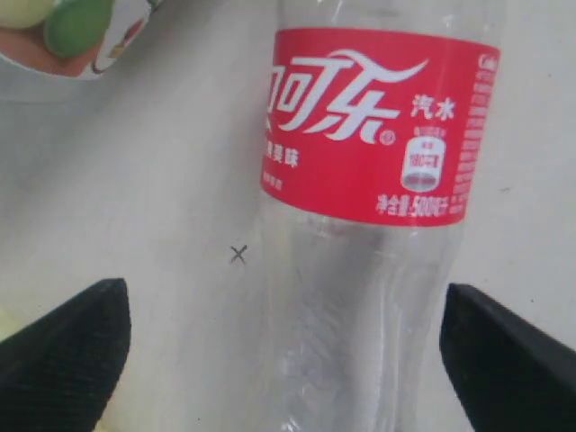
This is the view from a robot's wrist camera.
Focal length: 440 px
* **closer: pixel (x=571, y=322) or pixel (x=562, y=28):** pixel (x=562, y=28)
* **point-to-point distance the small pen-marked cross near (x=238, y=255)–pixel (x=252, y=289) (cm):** 1.6
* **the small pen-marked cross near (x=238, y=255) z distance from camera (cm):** 17.9
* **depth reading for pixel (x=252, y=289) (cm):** 18.2
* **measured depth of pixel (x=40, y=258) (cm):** 18.9
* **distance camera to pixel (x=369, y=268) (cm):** 17.3
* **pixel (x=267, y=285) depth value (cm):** 18.1
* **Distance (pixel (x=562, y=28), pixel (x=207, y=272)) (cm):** 15.6
